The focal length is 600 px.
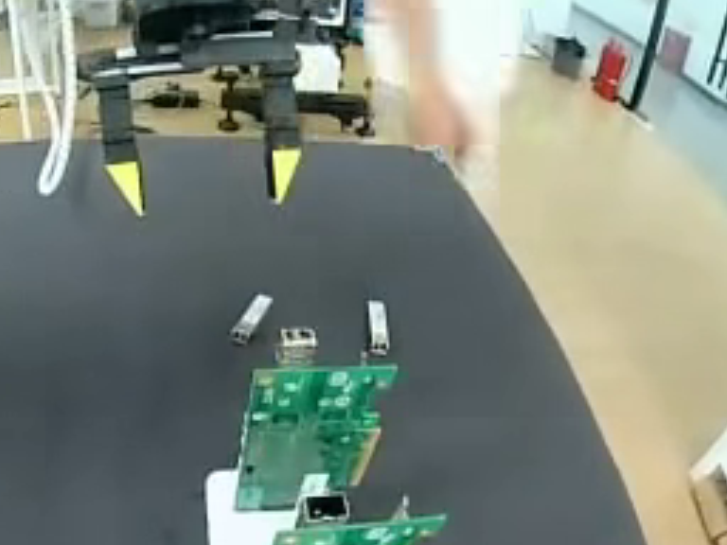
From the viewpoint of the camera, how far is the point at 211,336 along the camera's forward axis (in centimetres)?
46.0

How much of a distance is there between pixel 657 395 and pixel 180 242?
1685 millimetres

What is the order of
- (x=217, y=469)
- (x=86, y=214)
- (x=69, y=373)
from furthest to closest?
(x=86, y=214)
(x=69, y=373)
(x=217, y=469)

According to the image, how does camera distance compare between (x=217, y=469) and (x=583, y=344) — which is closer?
(x=217, y=469)

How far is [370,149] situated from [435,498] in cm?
50.1

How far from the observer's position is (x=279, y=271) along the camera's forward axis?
542 mm

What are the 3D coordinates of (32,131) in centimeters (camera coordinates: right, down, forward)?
(-138.0, -65.5, 226.5)

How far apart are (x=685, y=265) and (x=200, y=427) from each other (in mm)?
2624

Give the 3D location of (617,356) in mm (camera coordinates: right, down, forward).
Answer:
(848, 238, 1833)

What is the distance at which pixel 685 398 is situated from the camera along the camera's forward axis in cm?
175.4

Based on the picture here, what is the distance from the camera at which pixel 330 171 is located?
2.330 ft

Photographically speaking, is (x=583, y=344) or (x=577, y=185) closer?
(x=583, y=344)

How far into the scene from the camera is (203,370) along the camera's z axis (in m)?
0.431

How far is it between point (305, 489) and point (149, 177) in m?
0.435

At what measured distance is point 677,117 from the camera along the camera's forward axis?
13.114 feet

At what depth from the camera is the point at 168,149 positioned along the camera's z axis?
2.245ft

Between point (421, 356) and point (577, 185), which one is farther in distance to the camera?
point (577, 185)

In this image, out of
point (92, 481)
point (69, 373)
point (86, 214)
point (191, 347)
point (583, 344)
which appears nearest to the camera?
point (92, 481)

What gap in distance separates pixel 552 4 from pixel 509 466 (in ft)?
17.749

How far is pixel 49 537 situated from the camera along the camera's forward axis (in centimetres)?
29.5

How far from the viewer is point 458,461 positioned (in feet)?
1.373

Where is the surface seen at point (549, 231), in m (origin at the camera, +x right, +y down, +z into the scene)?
(0.759, -0.178, 2.347)

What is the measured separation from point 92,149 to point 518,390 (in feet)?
1.778
